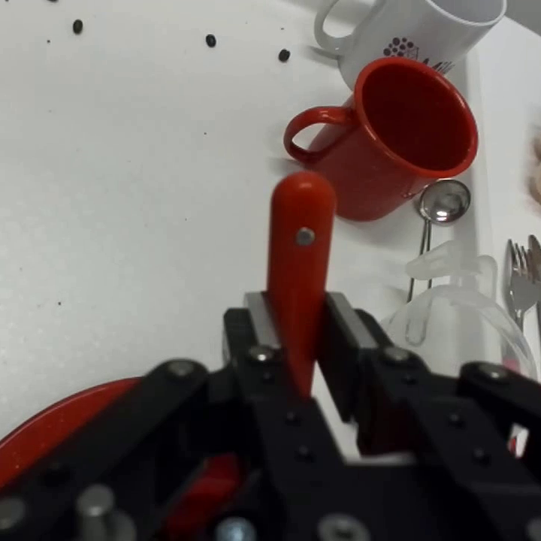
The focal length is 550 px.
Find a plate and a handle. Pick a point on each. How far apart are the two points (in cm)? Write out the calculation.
Plate: pixel (32, 443), depth ≈ 27.3 cm
Handle: pixel (302, 248), depth ≈ 15.4 cm
Offset across the image ≈ 14.3 cm
Depth offset = 27.3 − 15.4 = 11.9 cm
Straight-line distance = √(offset across the image² + depth offset²) = √(14.3² + 11.9²) = 18.6 cm
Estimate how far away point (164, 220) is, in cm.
36.4
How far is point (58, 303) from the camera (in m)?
0.33
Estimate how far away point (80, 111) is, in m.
0.38
